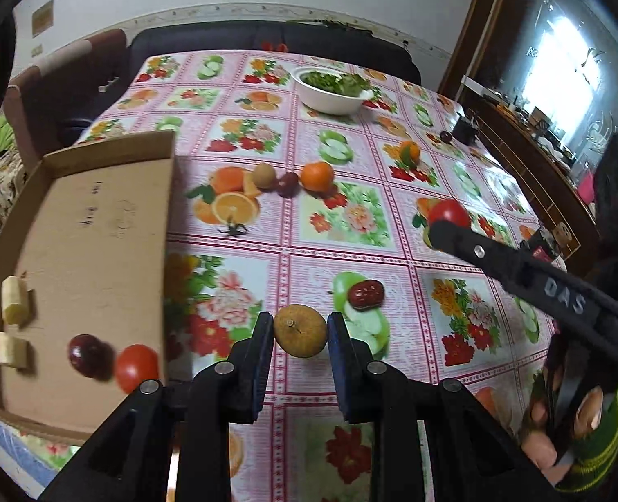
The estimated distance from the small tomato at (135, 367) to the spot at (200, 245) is 11.7 cm.
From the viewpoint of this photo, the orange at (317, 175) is 24.4 cm away.
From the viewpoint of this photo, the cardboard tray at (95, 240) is 16.8 cm away.
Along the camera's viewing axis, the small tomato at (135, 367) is 10.6 cm out.
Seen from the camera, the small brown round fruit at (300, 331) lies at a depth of 11.1 cm.
